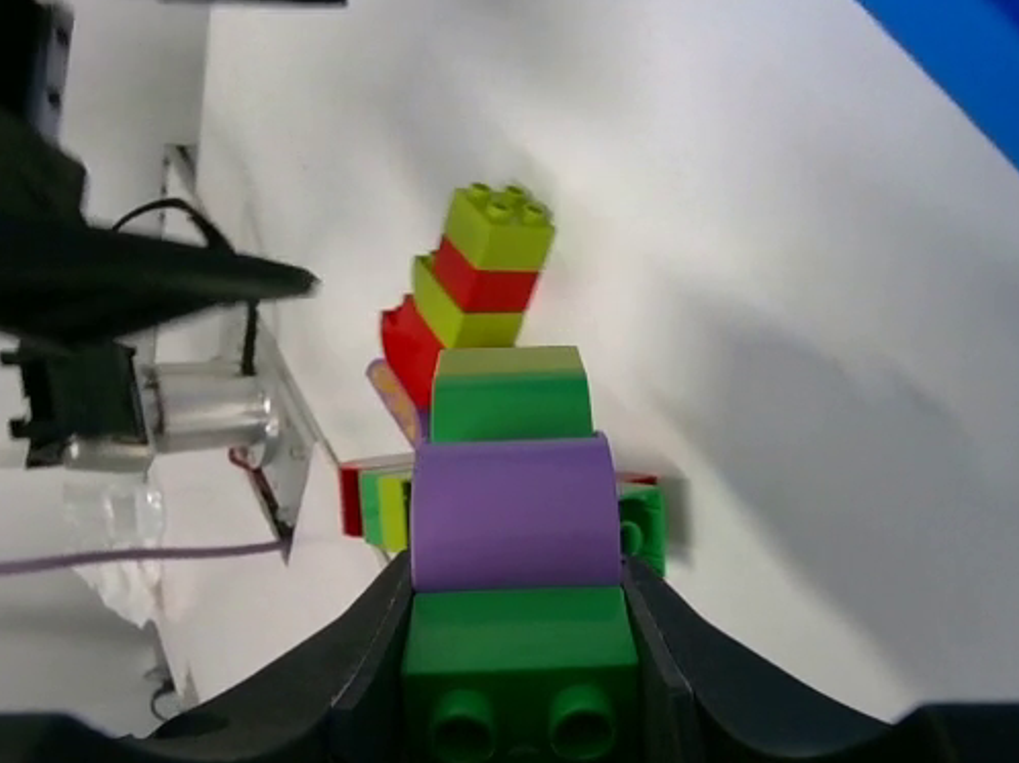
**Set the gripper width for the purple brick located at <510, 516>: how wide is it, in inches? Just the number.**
1.2

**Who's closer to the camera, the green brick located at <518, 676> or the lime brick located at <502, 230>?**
green brick

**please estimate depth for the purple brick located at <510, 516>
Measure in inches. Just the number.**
4.8

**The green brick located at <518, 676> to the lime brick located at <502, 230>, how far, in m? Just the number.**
0.230

